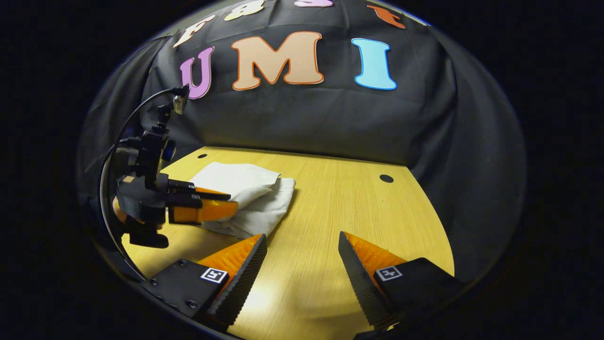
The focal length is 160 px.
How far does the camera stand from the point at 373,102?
410 millimetres

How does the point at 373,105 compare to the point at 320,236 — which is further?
the point at 373,105

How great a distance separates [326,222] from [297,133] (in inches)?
15.87

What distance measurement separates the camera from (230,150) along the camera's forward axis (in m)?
0.720

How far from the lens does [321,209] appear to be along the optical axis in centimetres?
34.3

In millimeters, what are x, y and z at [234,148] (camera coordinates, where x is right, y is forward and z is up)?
(-363, 738, 153)

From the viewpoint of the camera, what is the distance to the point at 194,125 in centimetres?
62.7

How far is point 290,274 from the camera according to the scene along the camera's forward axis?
199mm

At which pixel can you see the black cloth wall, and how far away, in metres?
[306, 123], 0.531 metres

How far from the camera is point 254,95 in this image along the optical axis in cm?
49.7

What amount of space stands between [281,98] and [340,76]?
0.761ft

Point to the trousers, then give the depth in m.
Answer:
(250, 193), 0.277 m

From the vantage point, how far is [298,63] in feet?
1.272

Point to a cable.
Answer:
[137, 108]

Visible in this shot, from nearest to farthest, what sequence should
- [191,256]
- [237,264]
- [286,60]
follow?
[237,264]
[191,256]
[286,60]

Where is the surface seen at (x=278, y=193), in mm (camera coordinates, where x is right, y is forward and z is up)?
(-58, 353, -53)

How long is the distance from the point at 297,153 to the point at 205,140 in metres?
0.537

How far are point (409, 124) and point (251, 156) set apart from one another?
652 millimetres

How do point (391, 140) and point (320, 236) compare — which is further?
point (391, 140)

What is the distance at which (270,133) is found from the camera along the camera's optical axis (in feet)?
1.953
